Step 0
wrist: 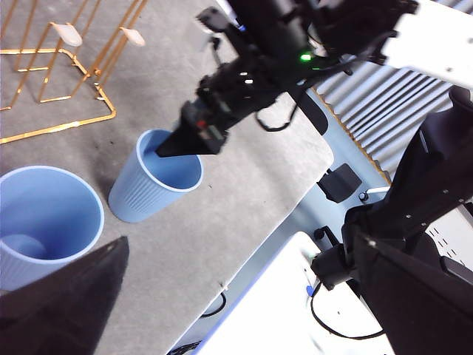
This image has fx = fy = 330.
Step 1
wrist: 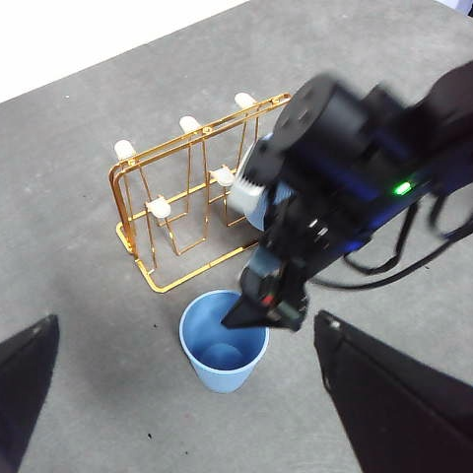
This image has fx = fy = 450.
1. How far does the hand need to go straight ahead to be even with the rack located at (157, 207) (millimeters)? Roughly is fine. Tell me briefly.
It's 324 millimetres.
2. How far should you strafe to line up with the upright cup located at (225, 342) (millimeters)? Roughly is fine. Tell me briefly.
44 millimetres to the right, more or less.
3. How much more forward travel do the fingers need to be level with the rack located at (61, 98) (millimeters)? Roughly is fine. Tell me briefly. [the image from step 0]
351 millimetres.
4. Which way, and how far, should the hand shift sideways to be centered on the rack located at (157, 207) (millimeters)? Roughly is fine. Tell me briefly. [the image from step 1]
30 millimetres to the left to line up with the rack located at (157, 207).
